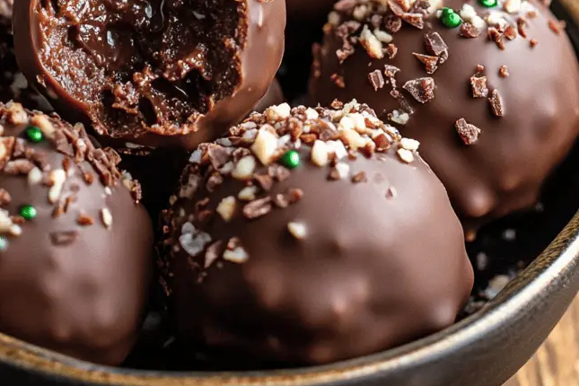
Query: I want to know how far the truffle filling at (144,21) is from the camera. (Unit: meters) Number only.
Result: 0.240
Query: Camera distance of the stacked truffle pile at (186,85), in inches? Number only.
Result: 9.4
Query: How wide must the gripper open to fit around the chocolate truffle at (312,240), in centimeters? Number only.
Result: 3.6
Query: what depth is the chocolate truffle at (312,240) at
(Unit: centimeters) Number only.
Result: 22.3
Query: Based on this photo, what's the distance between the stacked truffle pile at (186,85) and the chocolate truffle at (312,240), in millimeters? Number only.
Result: 29
